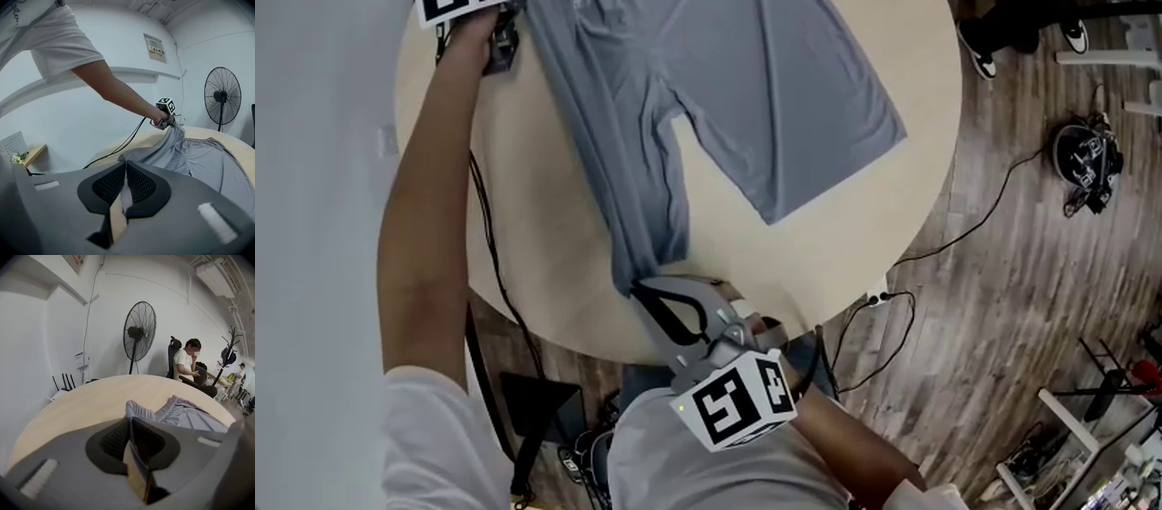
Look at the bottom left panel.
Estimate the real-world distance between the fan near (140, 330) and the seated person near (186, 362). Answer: My estimate is 75.7 centimeters.
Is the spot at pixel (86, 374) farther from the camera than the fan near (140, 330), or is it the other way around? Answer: The spot at pixel (86, 374), I'd say.
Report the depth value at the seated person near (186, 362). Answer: 85.6 centimeters or so.
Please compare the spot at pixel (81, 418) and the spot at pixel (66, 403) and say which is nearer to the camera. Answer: Going with the spot at pixel (81, 418).
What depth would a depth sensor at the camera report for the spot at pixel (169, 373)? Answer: Close to 99.7 centimeters.
